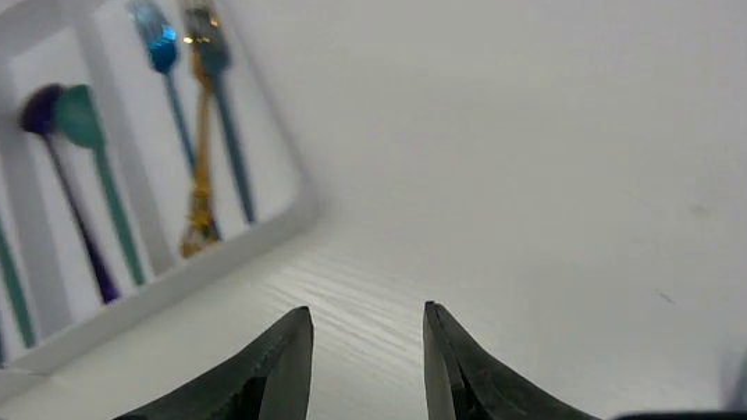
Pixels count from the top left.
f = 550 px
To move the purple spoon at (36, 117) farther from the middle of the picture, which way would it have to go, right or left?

left

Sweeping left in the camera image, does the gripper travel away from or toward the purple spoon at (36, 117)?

toward

